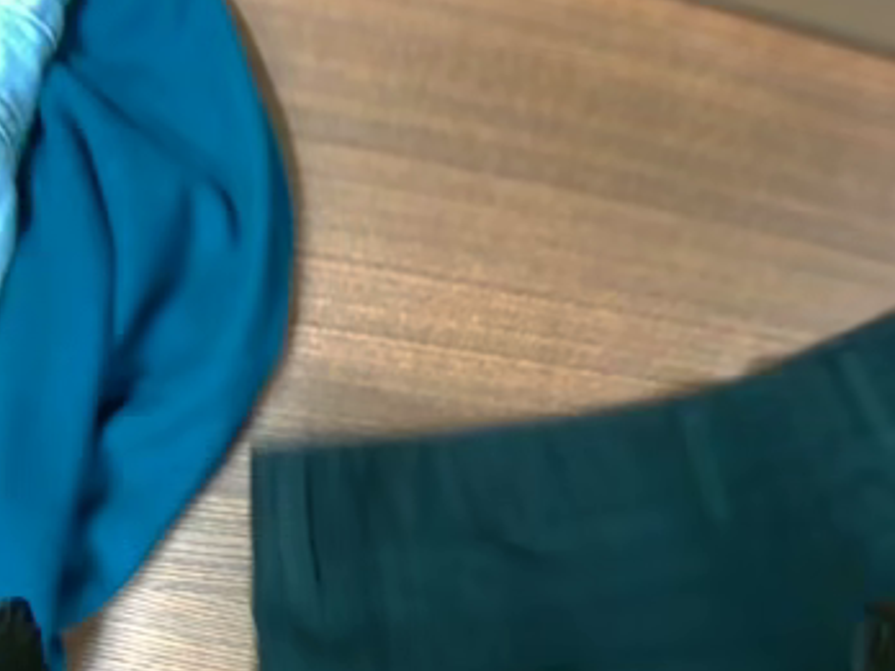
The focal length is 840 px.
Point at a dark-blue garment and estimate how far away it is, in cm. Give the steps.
Location: (140, 309)
Endpoints: (11, 272), (286, 293)
Size in pixels = sqrt((286 - 11)**2 + (293 - 272)**2) = 276 px
Physical size ~ 9.2 cm
Distance = focal length * physical size / size in pixels = 840 * 9.2 / 276 = 28.0 cm
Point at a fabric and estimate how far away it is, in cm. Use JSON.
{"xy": [564, 592], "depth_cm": 32.1}
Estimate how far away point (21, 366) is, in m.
0.28
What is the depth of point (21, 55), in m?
0.29
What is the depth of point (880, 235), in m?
0.36
